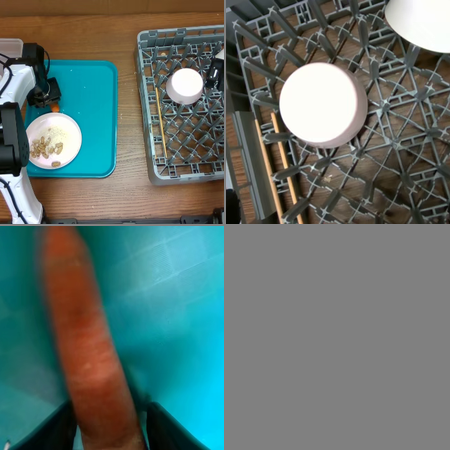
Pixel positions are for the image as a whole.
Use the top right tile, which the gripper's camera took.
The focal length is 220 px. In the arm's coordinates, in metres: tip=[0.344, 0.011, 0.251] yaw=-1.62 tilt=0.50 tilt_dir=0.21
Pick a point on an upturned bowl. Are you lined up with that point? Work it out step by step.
Upturned bowl: at (323, 103)
Where the gripper would land: (368, 153)
Gap right in the picture ≈ -0.050 m
Gap up in the picture ≈ 0.067 m
Picture right, in the arm's axes = (cos(yaw), sin(yaw)) = (cos(-1.62), sin(-1.62)) = (-0.049, -0.999)
Picture up, in the arm's axes = (-sin(yaw), cos(yaw)) = (0.999, -0.049)
Move = gap right × picture right + gap up × picture up = -0.050 × (-0.049, -0.999) + 0.067 × (0.999, -0.049) = (0.069, 0.047) m
Target = tip + move = (0.344, 0.011) + (0.069, 0.047) = (0.413, 0.058) m
Length of the move = √(0.069² + 0.047²) = 0.083 m
Lined up (within 0.02 m)? 0.083 ≥ 0.02, so no
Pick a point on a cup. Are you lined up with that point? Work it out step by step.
Cup: at (436, 24)
Where the gripper would land: (368, 153)
Gap right in the picture ≈ 0.077 m
Gap up in the picture ≈ 0.149 m
Picture right, in the arm's axes = (cos(yaw), sin(yaw)) = (cos(-1.62), sin(-1.62)) = (-0.049, -0.999)
Picture up, in the arm's axes = (-sin(yaw), cos(yaw)) = (0.999, -0.049)
Move = gap right × picture right + gap up × picture up = 0.077 × (-0.049, -0.999) + 0.149 × (0.999, -0.049) = (0.145, -0.084) m
Target = tip + move = (0.344, 0.011) + (0.145, -0.084) = (0.489, -0.073) m
Length of the move = √(0.145² + (-0.084)²) = 0.168 m
Lined up (within 0.02 m)? 0.168 ≥ 0.02, so no
